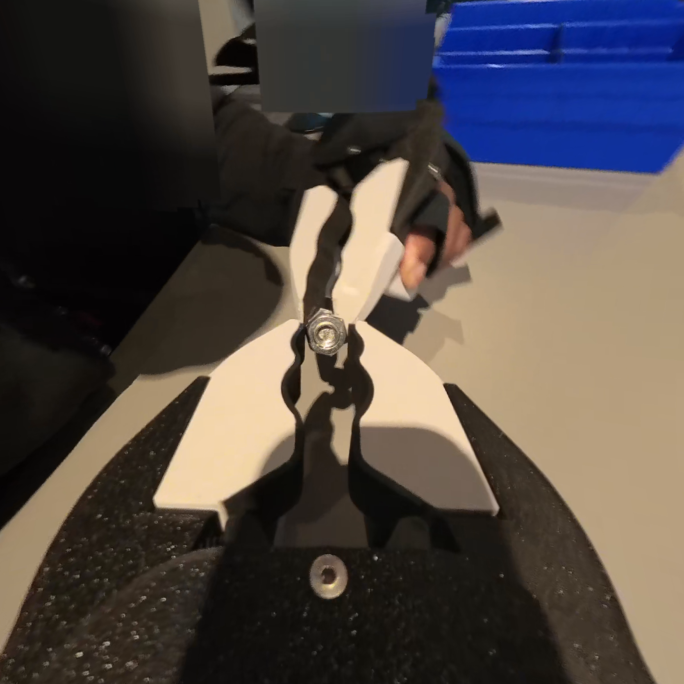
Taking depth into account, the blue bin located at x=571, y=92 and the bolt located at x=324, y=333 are 15.4 inches apart.
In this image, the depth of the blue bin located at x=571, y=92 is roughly 13.4 inches.
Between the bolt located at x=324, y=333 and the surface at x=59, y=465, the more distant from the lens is the surface at x=59, y=465.
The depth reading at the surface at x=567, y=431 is 9.3 inches.
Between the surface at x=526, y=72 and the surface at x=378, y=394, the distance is 16.0 inches.
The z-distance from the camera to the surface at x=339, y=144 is 7.6 inches.
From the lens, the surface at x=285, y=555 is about 2.0 inches away.
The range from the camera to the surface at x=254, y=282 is 13.4 inches.
